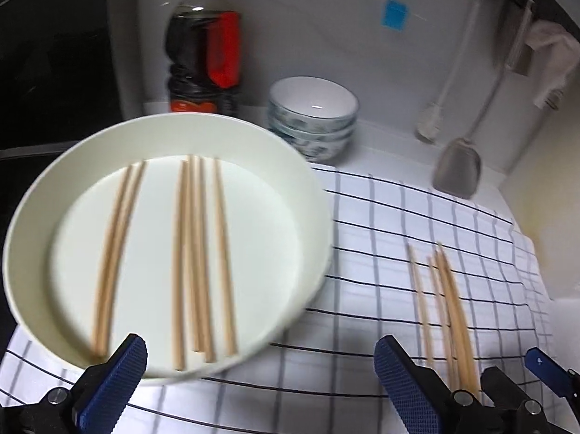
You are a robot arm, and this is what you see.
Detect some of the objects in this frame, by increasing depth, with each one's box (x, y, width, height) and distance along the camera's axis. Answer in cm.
- wooden chopstick: [94, 161, 54, 198], 19.6 cm
- wooden chopstick: [171, 160, 16, 211], 20.0 cm
- wooden chopstick: [194, 157, 22, 206], 21.2 cm
- wooden chopstick: [213, 158, 25, 197], 21.7 cm
- wooden chopstick: [184, 155, 18, 197], 22.3 cm
- wooden chopstick: [436, 245, 44, 152], 22.7 cm
- wooden chopstick: [91, 166, 42, 190], 24.1 cm
- wooden chopstick: [428, 257, 31, 134], 24.7 cm
- wooden chopstick: [407, 243, 28, 126], 27.2 cm
- ceramic bowl: [3, 113, 330, 272], 28.4 cm
- ceramic bowl: [269, 114, 85, 48], 33.3 cm
- ceramic bowl: [269, 76, 89, 58], 34.3 cm

